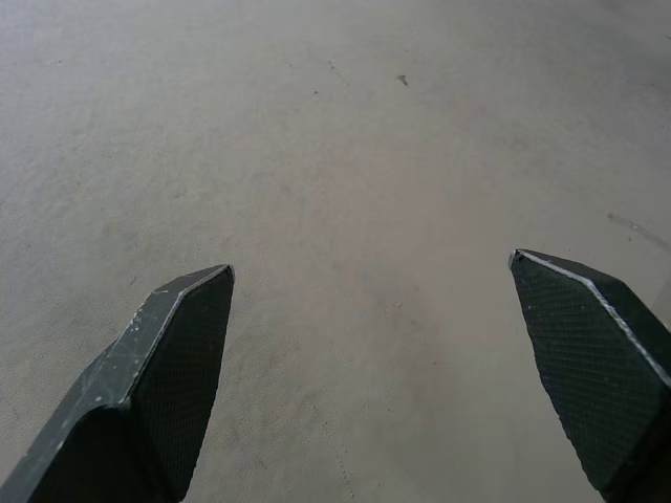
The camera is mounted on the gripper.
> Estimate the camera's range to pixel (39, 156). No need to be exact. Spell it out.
six inches
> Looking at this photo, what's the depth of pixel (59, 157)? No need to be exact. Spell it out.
six inches
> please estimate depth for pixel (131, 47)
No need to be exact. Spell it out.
eight inches
